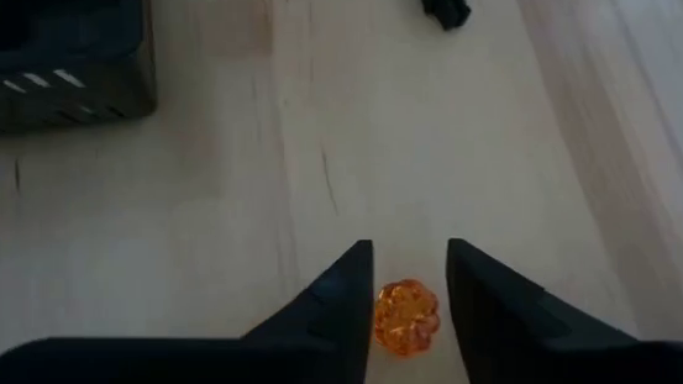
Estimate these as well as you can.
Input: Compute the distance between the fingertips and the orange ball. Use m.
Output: Roughly 0.020 meters
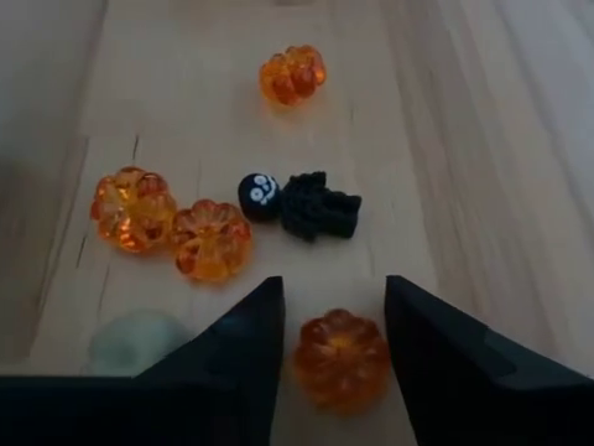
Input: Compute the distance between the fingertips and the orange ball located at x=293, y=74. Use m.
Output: Roughly 0.073 meters
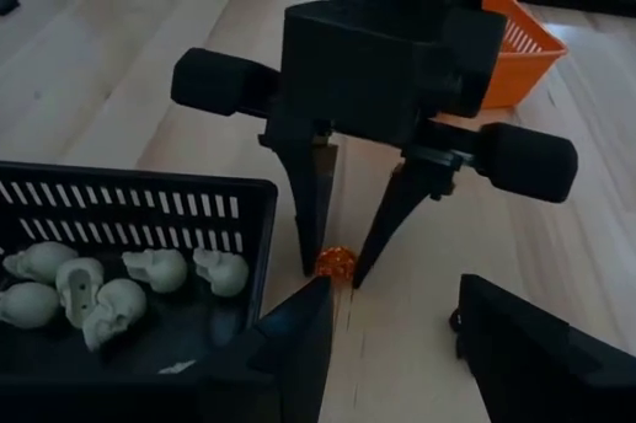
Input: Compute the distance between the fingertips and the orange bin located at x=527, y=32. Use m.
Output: Roughly 0.324 meters
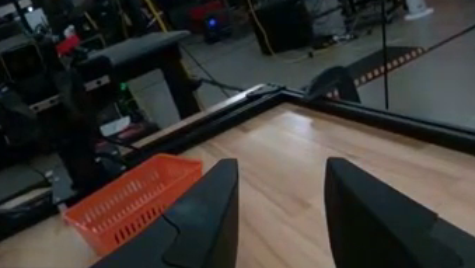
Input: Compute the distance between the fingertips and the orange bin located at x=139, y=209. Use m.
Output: Roughly 0.422 meters
